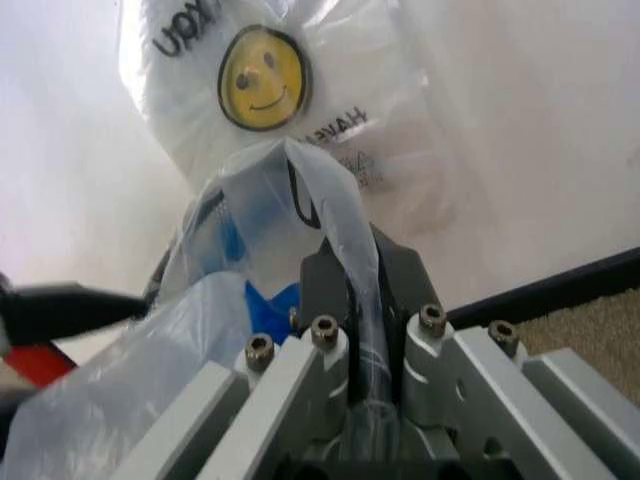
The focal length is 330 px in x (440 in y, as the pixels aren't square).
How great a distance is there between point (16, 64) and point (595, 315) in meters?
0.819

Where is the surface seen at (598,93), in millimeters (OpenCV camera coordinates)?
(287, -113, 328)

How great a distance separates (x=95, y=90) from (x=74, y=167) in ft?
0.412

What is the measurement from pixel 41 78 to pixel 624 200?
0.747 m

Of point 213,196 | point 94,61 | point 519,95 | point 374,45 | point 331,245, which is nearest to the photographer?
point 331,245

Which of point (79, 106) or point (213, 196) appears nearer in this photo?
point (213, 196)

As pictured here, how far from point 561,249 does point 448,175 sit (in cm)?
21.9

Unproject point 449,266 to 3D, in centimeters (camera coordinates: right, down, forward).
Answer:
(18.9, 2.6, 46.2)

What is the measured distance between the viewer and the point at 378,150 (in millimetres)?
340

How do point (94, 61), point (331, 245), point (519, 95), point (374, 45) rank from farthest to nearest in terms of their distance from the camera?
point (94, 61), point (519, 95), point (374, 45), point (331, 245)

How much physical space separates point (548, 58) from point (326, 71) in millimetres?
222

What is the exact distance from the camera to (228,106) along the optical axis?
0.393m

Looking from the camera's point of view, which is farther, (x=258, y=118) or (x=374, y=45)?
(x=258, y=118)

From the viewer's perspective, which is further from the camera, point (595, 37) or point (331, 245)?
point (595, 37)

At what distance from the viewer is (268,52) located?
1.099 ft

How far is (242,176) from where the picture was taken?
17.4 centimetres

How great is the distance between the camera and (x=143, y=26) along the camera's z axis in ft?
1.167

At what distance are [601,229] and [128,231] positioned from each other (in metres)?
0.688

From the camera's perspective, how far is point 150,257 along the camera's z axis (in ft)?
1.871

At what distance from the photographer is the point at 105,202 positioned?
52.7 centimetres

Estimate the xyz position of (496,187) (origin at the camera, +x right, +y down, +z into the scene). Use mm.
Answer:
(219, -50, 394)

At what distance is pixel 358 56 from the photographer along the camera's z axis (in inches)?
11.90

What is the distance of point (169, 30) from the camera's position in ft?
1.166
